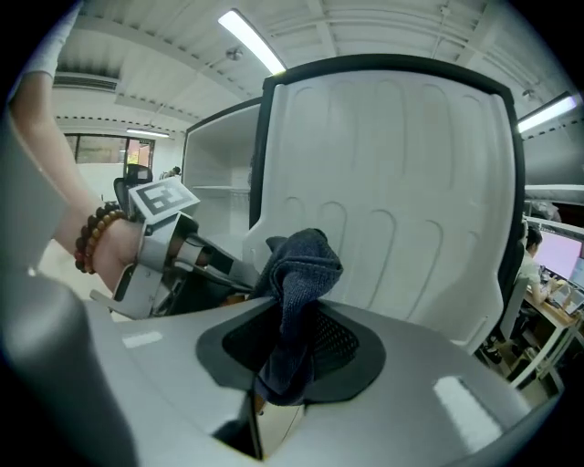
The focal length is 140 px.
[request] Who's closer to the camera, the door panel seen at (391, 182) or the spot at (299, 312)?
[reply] The spot at (299, 312)
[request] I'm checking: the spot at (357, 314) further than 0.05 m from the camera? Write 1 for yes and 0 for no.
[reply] 1
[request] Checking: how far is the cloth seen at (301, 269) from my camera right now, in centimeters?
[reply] 9.6 cm
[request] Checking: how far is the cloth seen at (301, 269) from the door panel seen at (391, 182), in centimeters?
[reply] 12.4 cm
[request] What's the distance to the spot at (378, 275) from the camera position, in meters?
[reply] 0.139 m
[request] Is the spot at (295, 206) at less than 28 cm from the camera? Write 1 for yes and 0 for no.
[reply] 1
